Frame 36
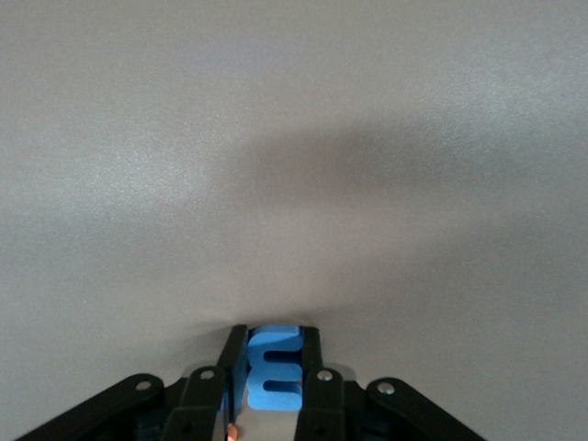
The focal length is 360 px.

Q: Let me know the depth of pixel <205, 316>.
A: 15.7 centimeters.
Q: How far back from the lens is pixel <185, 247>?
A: 15.3 centimeters.
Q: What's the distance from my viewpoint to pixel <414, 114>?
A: 14.4 centimeters.
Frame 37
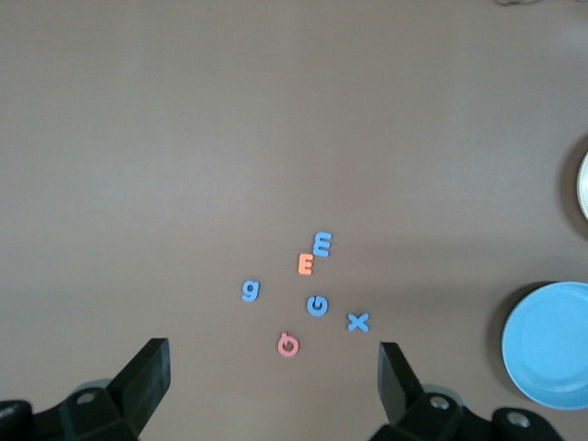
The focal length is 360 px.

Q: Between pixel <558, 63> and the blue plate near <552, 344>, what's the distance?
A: 44.3 centimeters.
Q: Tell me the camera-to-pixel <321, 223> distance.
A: 56.8 centimeters.
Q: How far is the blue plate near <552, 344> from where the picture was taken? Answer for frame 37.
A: 56.2 centimeters.
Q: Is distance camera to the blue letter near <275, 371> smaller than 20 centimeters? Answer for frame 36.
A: Yes.
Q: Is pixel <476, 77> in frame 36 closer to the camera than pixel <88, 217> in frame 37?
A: Yes.
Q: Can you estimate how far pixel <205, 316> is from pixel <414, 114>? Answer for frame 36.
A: 12.4 centimeters.
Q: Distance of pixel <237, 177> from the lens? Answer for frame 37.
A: 56.8 centimeters.
